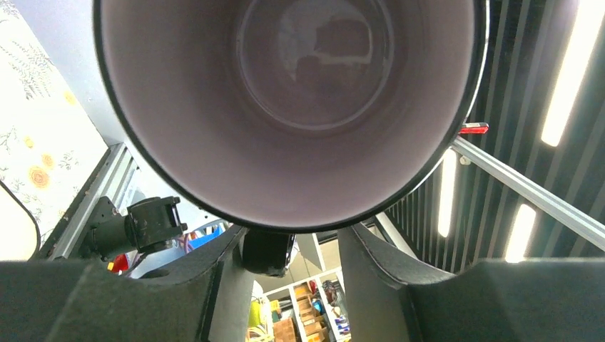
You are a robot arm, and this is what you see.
Could you check which is nearer to the camera, the spot at (234, 140) or the spot at (553, 93)?
A: the spot at (234, 140)
B: the spot at (553, 93)
-> A
What distance is the spot at (184, 69) from the camera at?
A: 10.6 cm
B: 2.2 cm
C: 1.0 cm
D: 4.8 cm
-> A
Measure the straight-line distance from the spot at (242, 117) to the spot at (184, 69).
A: 3.0 cm
B: 1.6 cm
-> A
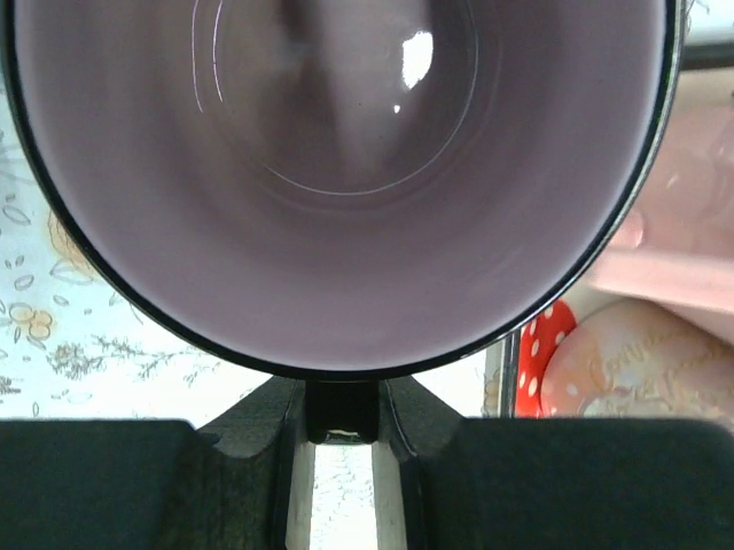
Could you check which is nearer to the camera, the spot at (530, 219) or the spot at (57, 394)?
A: the spot at (57, 394)
B: the spot at (530, 219)
-> B
What distance is the spot at (111, 221) from the camera at?
A: 7.6 cm
B: 4.4 cm
-> A
Measure the straight-line distance from the spot at (141, 466) to the spot at (0, 353).
A: 22.2 cm
B: 13.4 cm
-> A
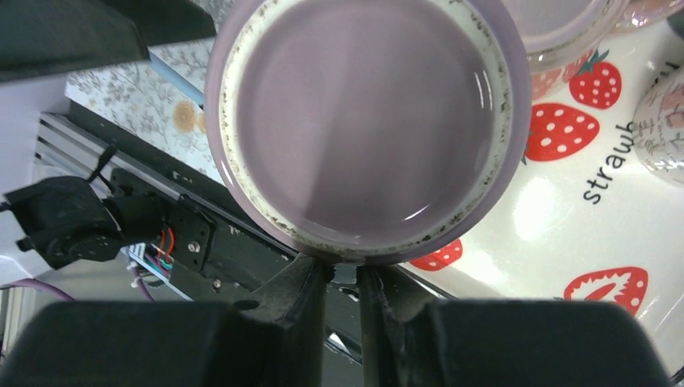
Could you check which is nearer to the camera, the spot at (42, 251) or the spot at (225, 212)?
A: the spot at (225, 212)
B: the spot at (42, 251)
-> B
What distance is the spot at (20, 278) from the camera at?
A: 66.1 cm
B: 33.0 cm
-> B
Measure the straight-line distance from the spot at (42, 251) to the spot at (123, 86).
A: 3.9 cm
B: 7.4 cm
C: 13.9 cm
D: 26.0 cm
-> D
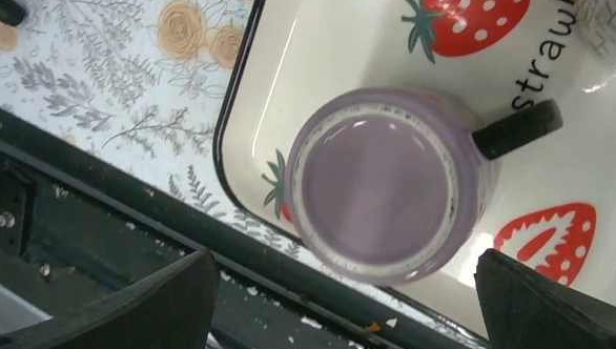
Could you check which is nearer to the camera, the spot at (126, 66) or the spot at (580, 242)?
A: the spot at (126, 66)
B: the spot at (580, 242)
-> B
What distance is the spot at (492, 210) from the camera at?
A: 48.9 cm
B: 34.5 cm
C: 24.3 cm
-> C
Measure the straight-line distance from the spot at (492, 210) to the spot at (489, 292).
A: 3.3 cm
B: 12.6 cm
C: 5.1 cm
D: 8.0 cm
-> B
